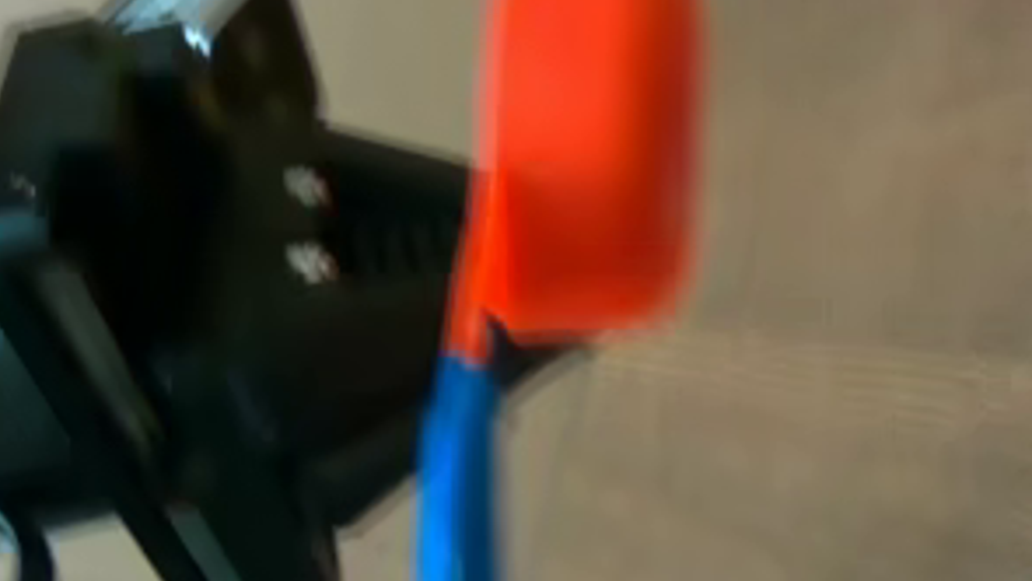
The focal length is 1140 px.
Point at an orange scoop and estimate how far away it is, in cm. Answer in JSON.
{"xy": [575, 246], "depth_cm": 15.8}
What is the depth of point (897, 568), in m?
0.487
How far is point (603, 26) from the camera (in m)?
0.157
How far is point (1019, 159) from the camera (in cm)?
48.2
